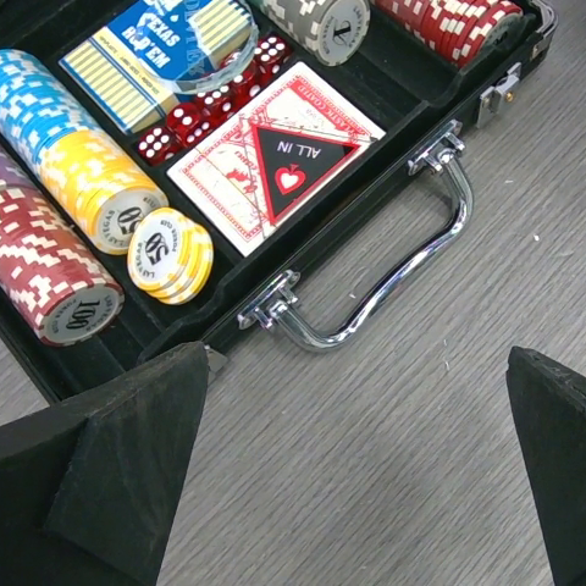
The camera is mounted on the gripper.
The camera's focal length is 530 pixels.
[request] What's the along-axis gap between the gripper tips and the case handle at pixel <272, 311>?
1: 58 millimeters 2: 113 millimeters
[reply] 1: 58 millimeters
[request] How much lateral travel brings the tool tip in line with the case handle at pixel <272, 311>?
1: right: 36 millimeters 2: left: 36 millimeters
[reply] 2: left: 36 millimeters
